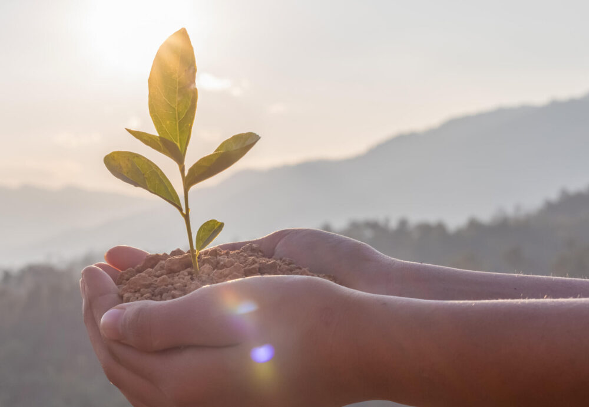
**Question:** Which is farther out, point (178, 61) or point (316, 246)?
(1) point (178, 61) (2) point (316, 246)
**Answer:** 2

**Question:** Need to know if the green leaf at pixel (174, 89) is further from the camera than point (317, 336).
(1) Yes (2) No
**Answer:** 1

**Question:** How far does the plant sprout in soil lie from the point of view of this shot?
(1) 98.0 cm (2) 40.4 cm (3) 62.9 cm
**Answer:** 2

